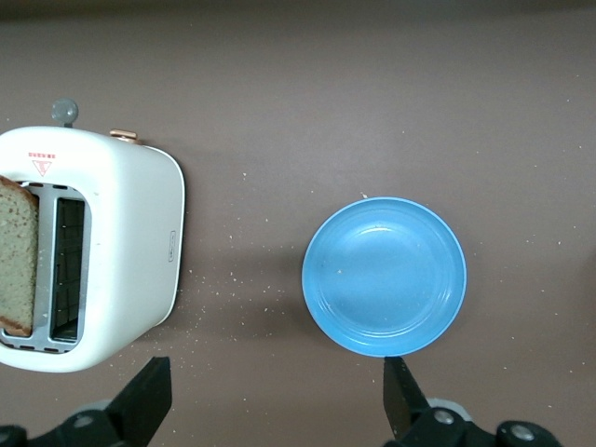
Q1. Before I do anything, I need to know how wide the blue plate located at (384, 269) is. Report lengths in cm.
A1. 20 cm

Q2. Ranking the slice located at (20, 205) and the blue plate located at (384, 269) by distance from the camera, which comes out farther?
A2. the blue plate

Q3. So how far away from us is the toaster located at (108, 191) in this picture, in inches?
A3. 12 in

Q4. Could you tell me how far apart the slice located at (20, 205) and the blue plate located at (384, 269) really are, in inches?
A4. 15 in

